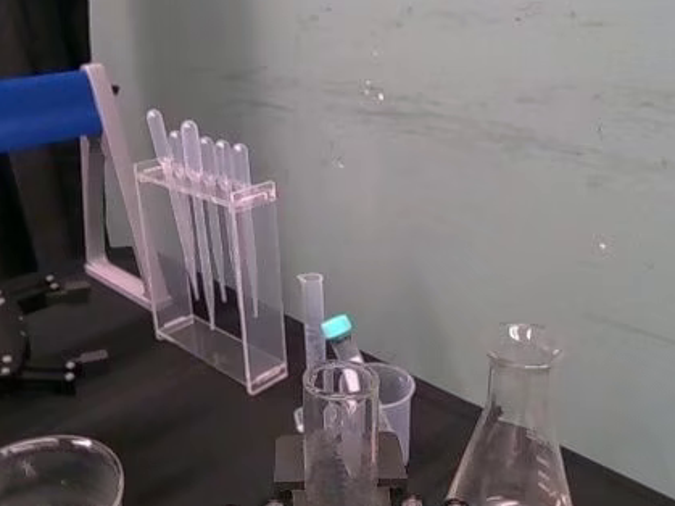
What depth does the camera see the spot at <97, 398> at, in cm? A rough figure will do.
59 cm

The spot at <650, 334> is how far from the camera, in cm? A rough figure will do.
71 cm

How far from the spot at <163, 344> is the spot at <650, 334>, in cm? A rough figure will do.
52 cm

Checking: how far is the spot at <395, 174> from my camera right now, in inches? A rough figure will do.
36 in

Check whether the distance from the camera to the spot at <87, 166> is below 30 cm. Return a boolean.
false

